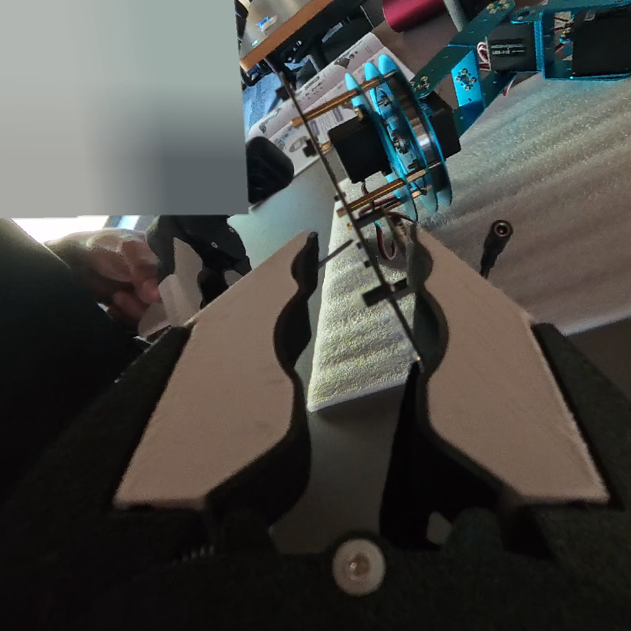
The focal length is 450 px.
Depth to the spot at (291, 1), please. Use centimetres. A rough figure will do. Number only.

124

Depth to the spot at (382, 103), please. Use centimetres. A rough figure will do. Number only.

30

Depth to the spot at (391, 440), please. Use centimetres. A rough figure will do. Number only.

27

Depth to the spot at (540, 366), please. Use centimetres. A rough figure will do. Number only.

8

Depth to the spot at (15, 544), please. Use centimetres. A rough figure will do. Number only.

6

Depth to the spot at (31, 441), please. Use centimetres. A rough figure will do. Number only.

29

